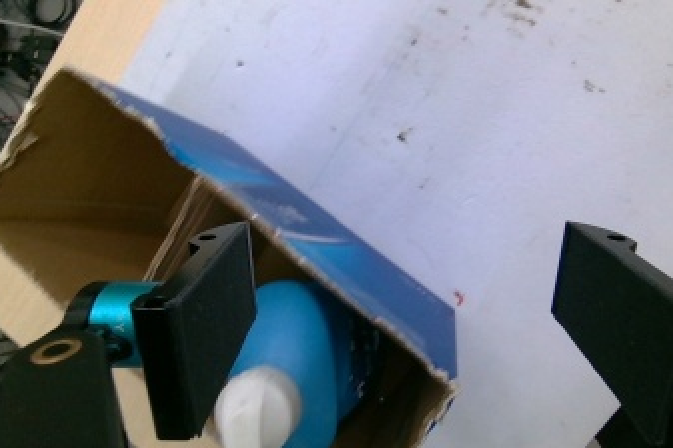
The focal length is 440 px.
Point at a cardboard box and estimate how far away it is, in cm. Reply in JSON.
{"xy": [116, 179], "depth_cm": 30.4}
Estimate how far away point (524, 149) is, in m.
0.335
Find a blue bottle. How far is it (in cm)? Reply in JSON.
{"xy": [304, 365], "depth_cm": 18.8}
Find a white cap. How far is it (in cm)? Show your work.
Location: (256, 407)
Endpoints: (219, 434), (298, 395)
Size in pixels = √((298 − 219)² + (434 − 395)²) = 88 px
Real size ≈ 3.2 cm
Depth = focal length × real size ÷ size in pixels = 440 × 3.2 ÷ 88 = 16.0 cm
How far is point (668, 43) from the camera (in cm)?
31.5
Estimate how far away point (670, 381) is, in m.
0.070
